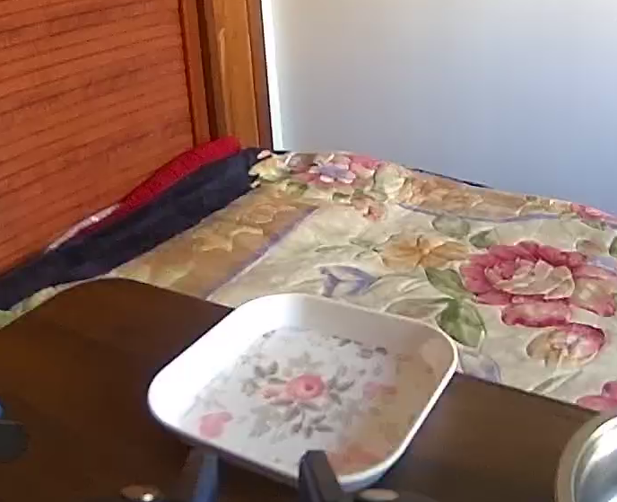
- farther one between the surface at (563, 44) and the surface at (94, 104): the surface at (563, 44)
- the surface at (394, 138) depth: 221 centimetres
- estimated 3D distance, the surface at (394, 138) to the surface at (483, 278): 124 centimetres
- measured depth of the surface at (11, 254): 101 centimetres
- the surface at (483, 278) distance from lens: 105 centimetres
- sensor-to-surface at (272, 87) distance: 237 centimetres
